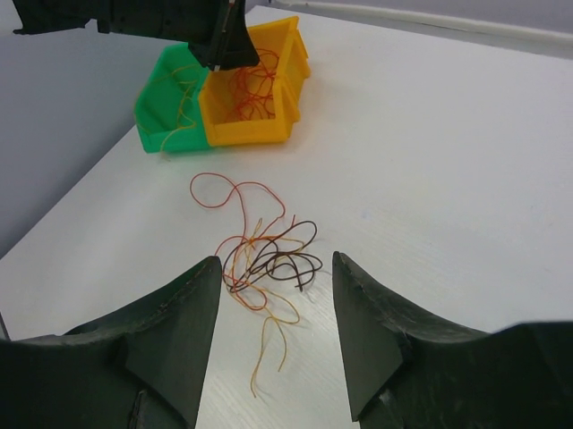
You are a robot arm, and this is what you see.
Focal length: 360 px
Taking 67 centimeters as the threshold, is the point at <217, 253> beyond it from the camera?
no
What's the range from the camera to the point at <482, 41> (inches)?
18 inches, roughly.
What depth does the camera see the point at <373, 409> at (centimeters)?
Maybe 8 centimeters.
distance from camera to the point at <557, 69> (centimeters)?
The depth is 39 centimeters.
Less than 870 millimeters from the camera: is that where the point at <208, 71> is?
yes
